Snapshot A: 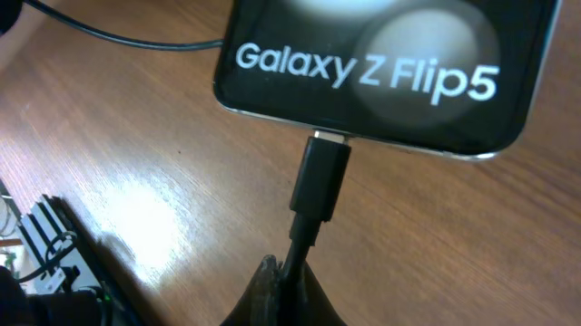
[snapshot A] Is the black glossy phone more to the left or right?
right
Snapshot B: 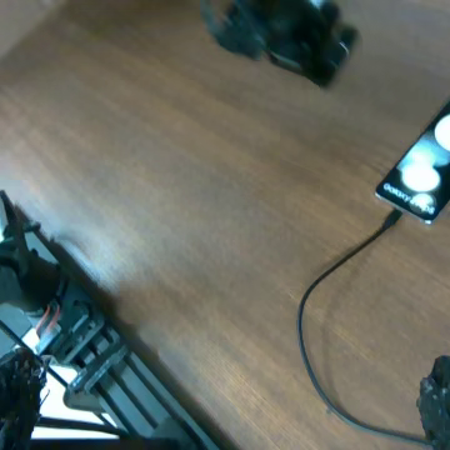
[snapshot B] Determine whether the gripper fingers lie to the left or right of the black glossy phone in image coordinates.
left
